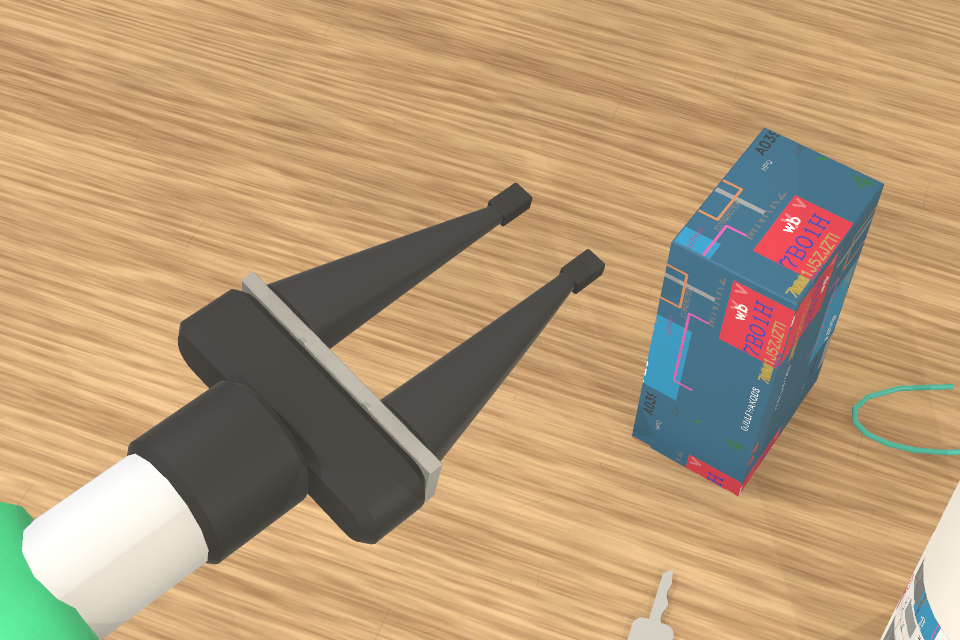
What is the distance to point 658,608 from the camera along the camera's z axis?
2.557ft

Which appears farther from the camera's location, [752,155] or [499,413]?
[499,413]

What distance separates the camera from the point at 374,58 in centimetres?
101.8

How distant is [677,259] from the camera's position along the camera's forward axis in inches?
28.73

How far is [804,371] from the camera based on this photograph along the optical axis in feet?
2.680

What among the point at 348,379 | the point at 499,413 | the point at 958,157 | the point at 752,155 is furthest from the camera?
the point at 958,157

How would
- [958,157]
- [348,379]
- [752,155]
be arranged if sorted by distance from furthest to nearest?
[958,157] > [752,155] > [348,379]

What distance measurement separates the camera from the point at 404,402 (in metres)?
0.564

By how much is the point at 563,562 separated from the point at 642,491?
6.0 centimetres

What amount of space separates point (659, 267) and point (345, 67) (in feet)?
0.801

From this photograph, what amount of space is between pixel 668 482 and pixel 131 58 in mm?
438

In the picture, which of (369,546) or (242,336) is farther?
(369,546)

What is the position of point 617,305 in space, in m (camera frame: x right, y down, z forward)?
(0.077, -0.008, 0.901)

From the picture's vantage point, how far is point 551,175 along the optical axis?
0.961 m

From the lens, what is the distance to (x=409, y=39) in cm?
103.1

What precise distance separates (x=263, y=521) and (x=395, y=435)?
54mm

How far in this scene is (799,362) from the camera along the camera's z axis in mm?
788

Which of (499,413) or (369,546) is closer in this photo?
(369,546)

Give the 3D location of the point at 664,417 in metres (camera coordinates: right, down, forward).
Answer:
(0.093, 0.049, 0.816)

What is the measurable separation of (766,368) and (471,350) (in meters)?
0.208

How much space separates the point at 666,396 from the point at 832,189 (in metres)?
0.133

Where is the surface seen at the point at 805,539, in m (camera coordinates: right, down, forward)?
(0.163, 0.110, 0.811)

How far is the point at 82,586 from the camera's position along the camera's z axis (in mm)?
506
